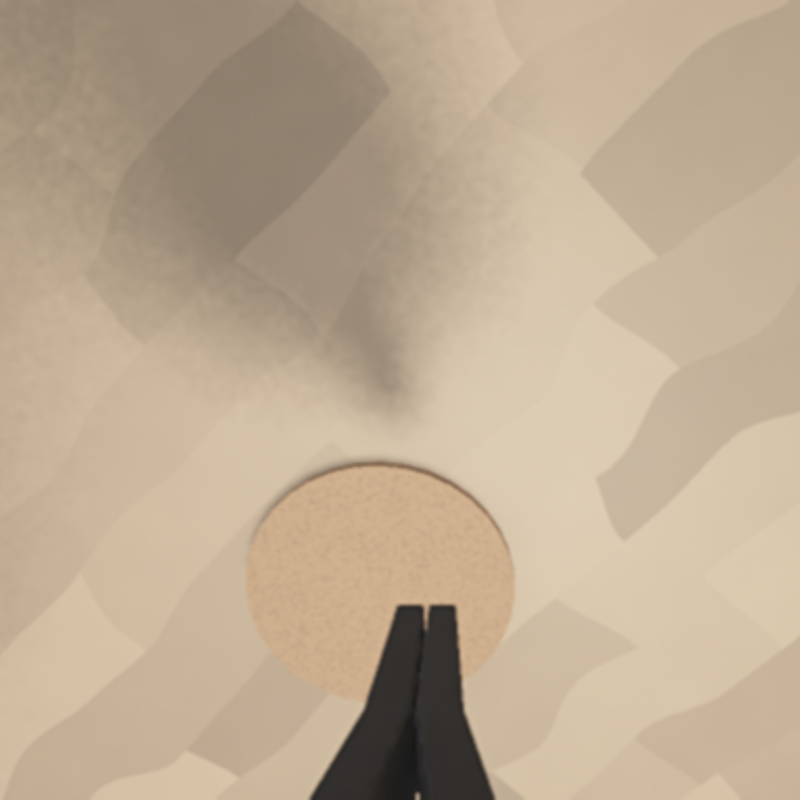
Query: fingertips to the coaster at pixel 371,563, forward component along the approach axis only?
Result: It's 89 mm.
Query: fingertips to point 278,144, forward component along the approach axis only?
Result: It's 89 mm.
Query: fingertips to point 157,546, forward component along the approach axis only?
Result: It's 92 mm.
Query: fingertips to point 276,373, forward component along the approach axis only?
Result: It's 91 mm.
